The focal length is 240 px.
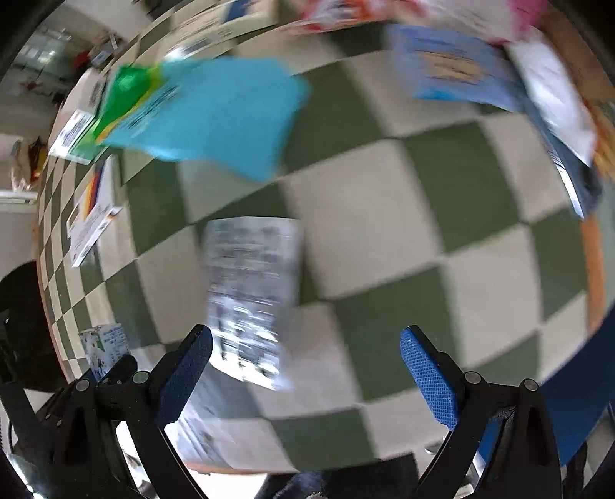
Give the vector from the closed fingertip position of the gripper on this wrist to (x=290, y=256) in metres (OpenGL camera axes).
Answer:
(-0.009, 0.040, -0.002)

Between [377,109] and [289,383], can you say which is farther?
[289,383]

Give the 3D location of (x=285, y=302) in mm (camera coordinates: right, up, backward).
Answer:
(-11, -23, -132)

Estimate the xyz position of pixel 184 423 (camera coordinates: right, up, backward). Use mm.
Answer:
(-117, -155, -166)

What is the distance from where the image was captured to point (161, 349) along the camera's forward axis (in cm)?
16.2

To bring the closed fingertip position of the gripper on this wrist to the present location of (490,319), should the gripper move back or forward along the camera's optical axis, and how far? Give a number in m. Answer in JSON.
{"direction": "back", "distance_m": 0.020}

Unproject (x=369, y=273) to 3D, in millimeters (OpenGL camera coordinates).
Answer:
(34, -6, -125)

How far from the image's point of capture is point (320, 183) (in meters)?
0.128

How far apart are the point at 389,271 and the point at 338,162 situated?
0.067 m

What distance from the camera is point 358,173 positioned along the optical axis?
4.83 inches

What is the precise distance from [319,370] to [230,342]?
0.060 m

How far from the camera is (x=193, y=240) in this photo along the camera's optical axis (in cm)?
14.7

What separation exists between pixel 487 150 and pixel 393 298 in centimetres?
11.3

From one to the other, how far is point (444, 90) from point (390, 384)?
187 mm

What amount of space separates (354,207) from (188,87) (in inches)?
5.23

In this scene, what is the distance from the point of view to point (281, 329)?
13.4cm

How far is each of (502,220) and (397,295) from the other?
0.083 meters

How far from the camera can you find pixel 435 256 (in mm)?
116

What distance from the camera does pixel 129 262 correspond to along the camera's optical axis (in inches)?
6.47

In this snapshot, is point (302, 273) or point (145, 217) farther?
point (145, 217)

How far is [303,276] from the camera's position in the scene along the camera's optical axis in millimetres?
132

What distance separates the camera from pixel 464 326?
0.113m

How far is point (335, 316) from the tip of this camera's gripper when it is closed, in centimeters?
1.7

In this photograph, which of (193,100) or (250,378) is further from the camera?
(250,378)

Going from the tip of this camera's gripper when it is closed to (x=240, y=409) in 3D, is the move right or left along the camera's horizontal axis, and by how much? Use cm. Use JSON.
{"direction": "left", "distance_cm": 5.0}
